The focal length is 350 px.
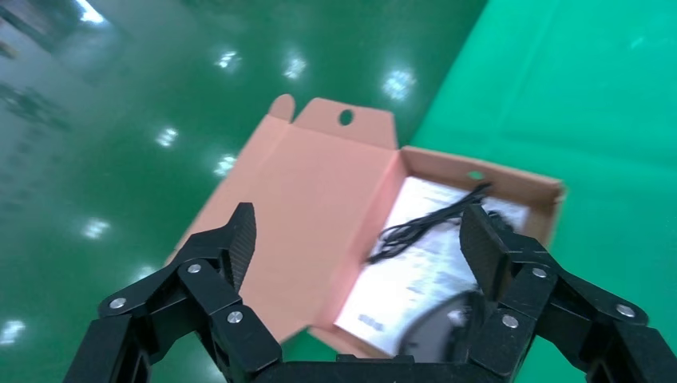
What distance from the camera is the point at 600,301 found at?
97 millimetres

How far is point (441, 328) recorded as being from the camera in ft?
1.109

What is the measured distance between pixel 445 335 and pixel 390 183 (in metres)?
0.178

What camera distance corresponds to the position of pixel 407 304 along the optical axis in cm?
37.0

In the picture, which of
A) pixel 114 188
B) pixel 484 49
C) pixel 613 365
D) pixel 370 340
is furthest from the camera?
pixel 114 188

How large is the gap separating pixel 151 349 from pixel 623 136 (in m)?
0.447

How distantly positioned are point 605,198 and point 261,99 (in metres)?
0.509

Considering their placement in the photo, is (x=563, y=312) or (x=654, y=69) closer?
(x=563, y=312)

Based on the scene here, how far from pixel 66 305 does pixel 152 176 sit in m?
0.243

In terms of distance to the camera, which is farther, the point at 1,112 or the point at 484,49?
the point at 1,112

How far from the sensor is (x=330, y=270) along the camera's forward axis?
390mm

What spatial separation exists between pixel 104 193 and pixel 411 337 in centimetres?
61.5

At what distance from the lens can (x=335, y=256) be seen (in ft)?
1.293

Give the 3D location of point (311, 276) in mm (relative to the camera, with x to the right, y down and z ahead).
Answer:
(-31, 92, 397)

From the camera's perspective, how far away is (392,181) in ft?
1.380

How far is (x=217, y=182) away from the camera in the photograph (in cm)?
55.2

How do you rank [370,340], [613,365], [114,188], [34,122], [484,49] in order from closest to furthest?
[613,365], [370,340], [484,49], [114,188], [34,122]

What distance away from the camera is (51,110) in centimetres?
90.5

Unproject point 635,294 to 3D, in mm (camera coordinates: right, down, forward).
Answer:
(257, 86, 298)

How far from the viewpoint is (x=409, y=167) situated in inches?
16.95

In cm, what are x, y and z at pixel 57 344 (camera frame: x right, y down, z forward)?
(-42.7, 22.5, 52.1)

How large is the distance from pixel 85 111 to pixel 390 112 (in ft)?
2.547

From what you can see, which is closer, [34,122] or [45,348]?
[45,348]
